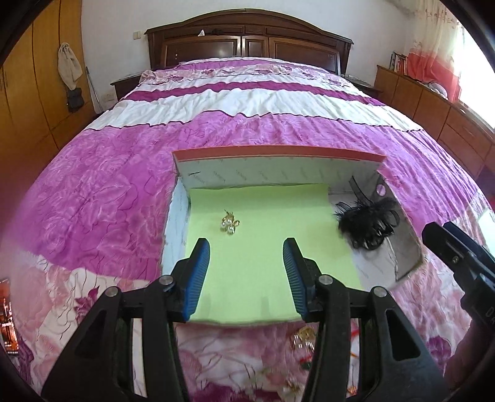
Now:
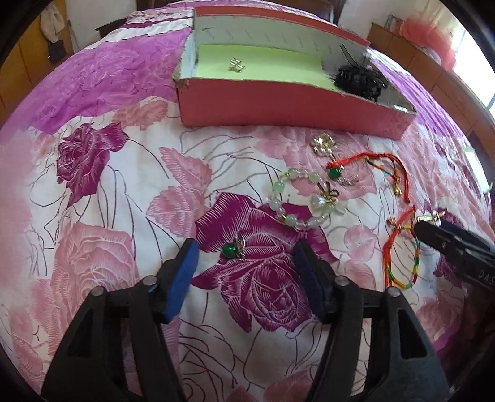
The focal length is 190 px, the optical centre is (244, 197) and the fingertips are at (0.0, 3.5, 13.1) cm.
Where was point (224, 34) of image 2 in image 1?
[214, 177]
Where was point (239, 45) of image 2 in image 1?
[233, 188]
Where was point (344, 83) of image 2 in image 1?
[351, 228]
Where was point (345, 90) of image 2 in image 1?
[350, 235]
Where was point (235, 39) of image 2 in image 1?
[227, 181]
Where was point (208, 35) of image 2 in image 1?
[196, 179]
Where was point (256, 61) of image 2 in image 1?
[251, 209]
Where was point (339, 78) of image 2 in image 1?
[346, 221]
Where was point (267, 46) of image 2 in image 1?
[264, 185]
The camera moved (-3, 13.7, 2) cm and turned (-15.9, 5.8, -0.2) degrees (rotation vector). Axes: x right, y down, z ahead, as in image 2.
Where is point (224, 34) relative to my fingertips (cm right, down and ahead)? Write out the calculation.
In image 1: (214, 177)
Lens distortion: too large to triangulate
Estimated depth ≈ 18.7 cm
Right of the camera ≈ -2.7 cm
Down from the camera ≈ -22.2 cm
Offset = (right, down, depth) − fingertips = (-2.7, -22.2, 18.7) − (0.0, 3.5, 13.1) = (-2.7, -25.7, 5.6) cm
Between the fingers? no
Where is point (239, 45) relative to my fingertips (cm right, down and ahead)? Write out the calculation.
In image 1: (233, 188)
Lens distortion: too large to triangulate
Estimated depth ≈ 20.6 cm
Right of the camera ≈ -0.6 cm
Down from the camera ≈ -21.5 cm
Offset = (right, down, depth) − fingertips = (-0.6, -21.5, 20.6) − (0.0, 3.5, 13.1) = (-0.6, -25.0, 7.5) cm
Between the fingers? no
